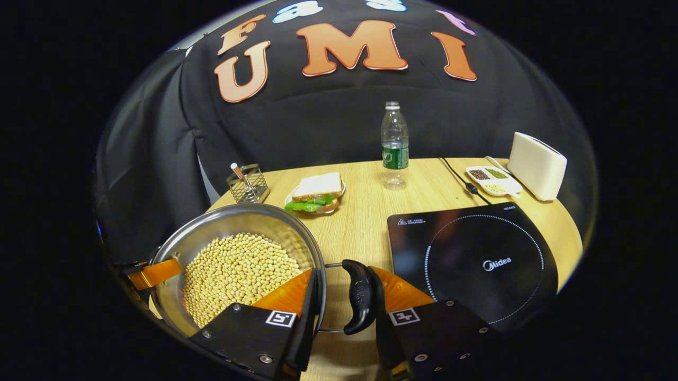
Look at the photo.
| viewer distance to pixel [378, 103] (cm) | 48.0 |
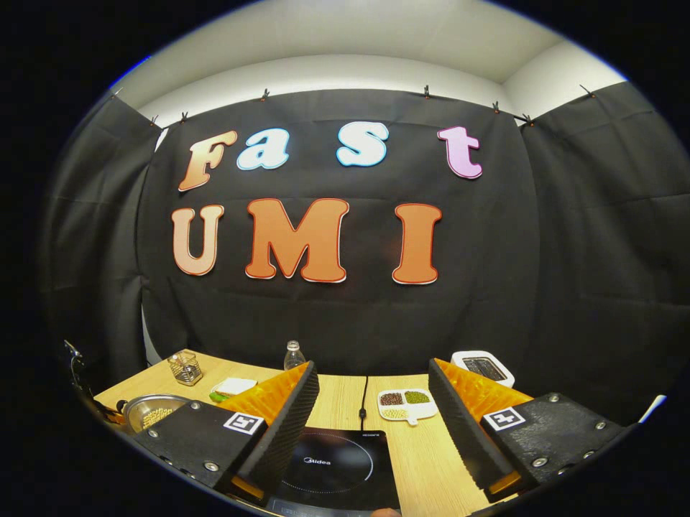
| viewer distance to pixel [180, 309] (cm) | 83.5 |
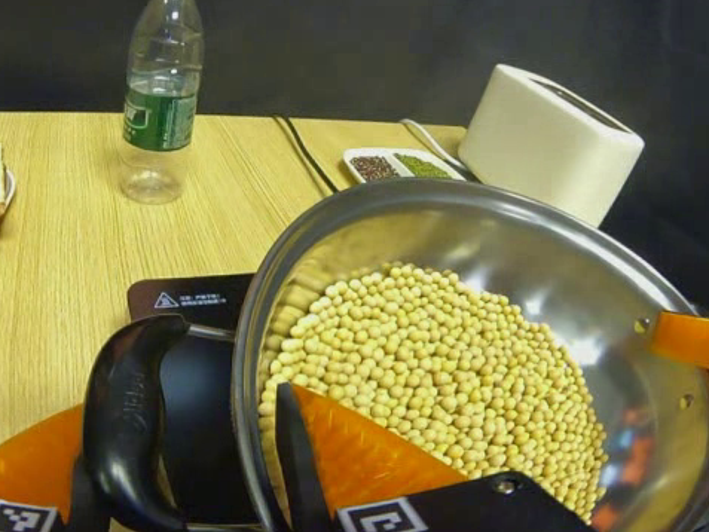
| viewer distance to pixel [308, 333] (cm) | 19.3 |
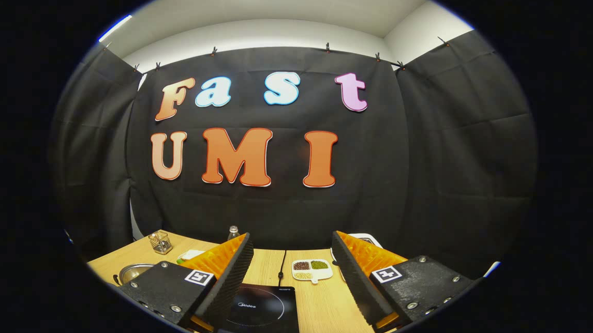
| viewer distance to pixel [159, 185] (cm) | 74.6 |
